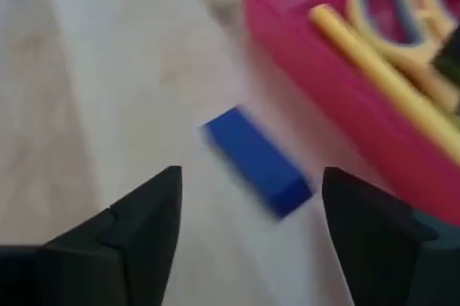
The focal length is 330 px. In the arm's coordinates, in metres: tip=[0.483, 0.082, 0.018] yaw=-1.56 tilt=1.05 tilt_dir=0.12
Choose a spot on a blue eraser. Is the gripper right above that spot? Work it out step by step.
Blue eraser: at (257, 160)
Where the gripper would land: (257, 212)
Offset right in the image ≈ 0.001 m
Offset up in the image ≈ 0.021 m
Image right, in the arm's axes = (cos(yaw), sin(yaw)) = (cos(-1.56), sin(-1.56)) = (0.011, -1.000)
Image up, in the arm's axes = (-sin(yaw), cos(yaw)) = (1.000, 0.011)
Move = offset right × image right + offset up × image up = 0.001 × (0.011, -1.000) + 0.021 × (1.000, 0.011) = (0.021, -0.001) m
New position = tip + move = (0.483, 0.082) + (0.021, -0.001) = (0.504, 0.081) m
Length of the move = √(0.021² + (-0.001)²) = 0.021 m
Lined up (within 0.02 m)? 0.021 ≥ 0.02, so no
